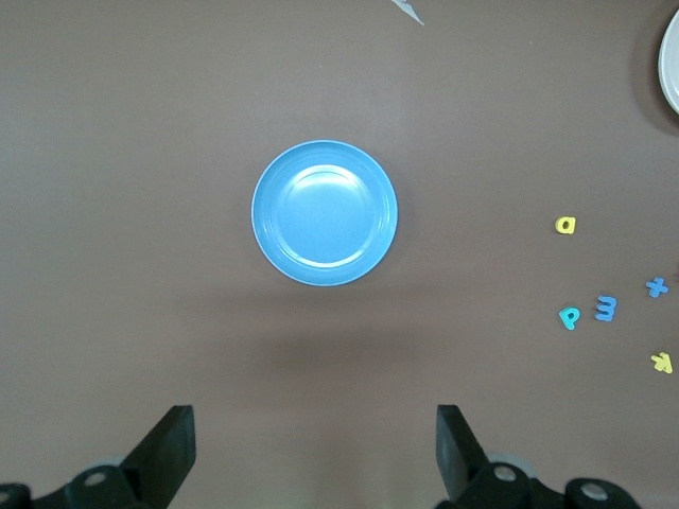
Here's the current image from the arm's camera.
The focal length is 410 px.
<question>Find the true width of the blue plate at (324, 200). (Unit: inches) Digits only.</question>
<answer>7.7</answer>
